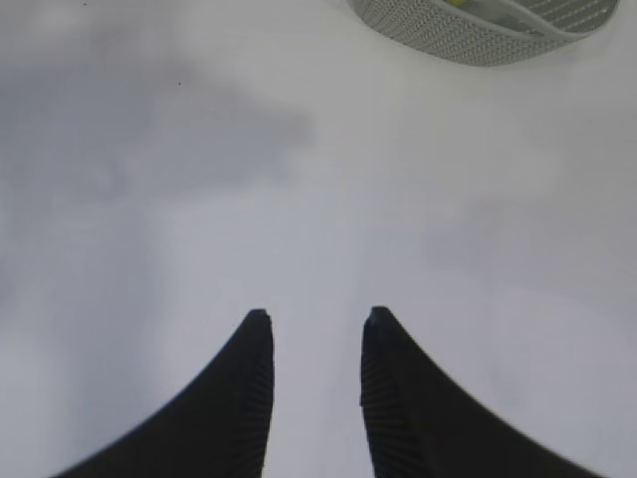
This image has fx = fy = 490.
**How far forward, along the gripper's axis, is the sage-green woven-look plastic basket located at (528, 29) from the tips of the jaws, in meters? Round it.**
0.18

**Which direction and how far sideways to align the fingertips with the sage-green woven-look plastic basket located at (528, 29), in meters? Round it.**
right by 0.12

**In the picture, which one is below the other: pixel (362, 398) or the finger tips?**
pixel (362, 398)

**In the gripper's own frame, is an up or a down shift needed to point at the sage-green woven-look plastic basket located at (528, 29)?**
up

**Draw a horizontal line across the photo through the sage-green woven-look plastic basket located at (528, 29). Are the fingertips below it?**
yes

